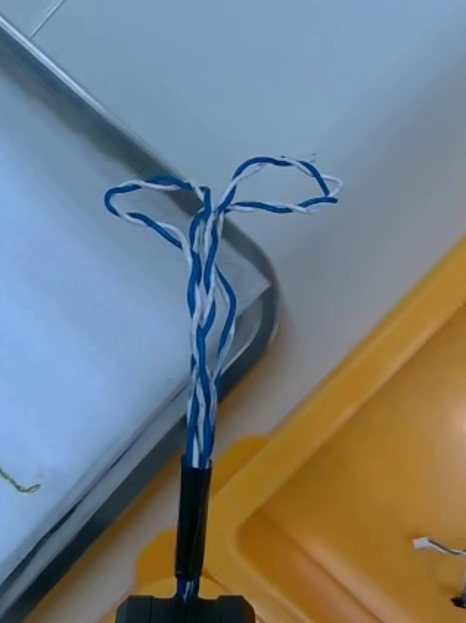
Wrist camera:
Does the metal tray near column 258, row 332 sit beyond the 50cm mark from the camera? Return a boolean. False
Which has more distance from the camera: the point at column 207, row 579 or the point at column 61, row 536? The point at column 61, row 536 sits farther back.
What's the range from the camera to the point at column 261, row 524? Depth: 29.1cm.
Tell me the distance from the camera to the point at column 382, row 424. I'd say 30.4cm.
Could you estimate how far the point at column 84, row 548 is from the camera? Around 27.1cm.
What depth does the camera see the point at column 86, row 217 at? Maybe 28.1cm.
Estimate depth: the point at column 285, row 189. Close to 29.3cm.
